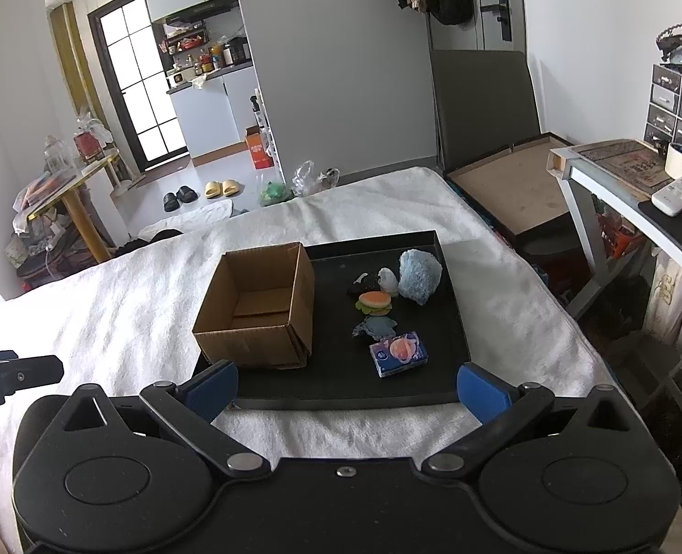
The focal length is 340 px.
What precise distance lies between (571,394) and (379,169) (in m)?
1.63

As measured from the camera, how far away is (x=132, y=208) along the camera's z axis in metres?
2.28

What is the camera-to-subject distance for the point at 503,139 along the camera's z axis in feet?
2.90

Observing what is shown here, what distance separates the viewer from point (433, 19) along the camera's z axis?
1255 millimetres

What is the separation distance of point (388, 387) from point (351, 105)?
1511 millimetres

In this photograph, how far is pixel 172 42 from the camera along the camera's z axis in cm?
216.3

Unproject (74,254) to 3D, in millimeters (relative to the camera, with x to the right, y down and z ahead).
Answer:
(-1257, -112, 1246)

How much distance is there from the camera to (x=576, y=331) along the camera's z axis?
0.41 m

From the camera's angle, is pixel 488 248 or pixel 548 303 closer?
pixel 548 303

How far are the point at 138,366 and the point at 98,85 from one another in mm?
3190

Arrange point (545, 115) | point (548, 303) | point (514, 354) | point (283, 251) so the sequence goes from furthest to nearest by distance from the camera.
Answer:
point (545, 115)
point (283, 251)
point (548, 303)
point (514, 354)

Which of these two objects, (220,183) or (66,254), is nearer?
(66,254)

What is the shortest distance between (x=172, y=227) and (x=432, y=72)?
1640 mm

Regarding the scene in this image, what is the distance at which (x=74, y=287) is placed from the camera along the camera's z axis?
799 mm

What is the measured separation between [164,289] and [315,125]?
1.21 metres

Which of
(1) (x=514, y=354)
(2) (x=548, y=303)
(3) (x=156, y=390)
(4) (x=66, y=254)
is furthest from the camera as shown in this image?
(4) (x=66, y=254)

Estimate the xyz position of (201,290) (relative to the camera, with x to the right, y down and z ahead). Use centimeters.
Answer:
(-29.0, 2.7, 66.9)

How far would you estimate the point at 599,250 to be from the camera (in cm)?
54.9

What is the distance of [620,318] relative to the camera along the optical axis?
0.61 metres

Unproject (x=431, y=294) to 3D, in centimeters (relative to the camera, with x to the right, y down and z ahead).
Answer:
(14.5, 2.8, 53.6)

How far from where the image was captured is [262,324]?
1.780 ft

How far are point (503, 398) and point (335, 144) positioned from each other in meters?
1.74

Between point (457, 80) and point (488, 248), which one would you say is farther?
point (457, 80)
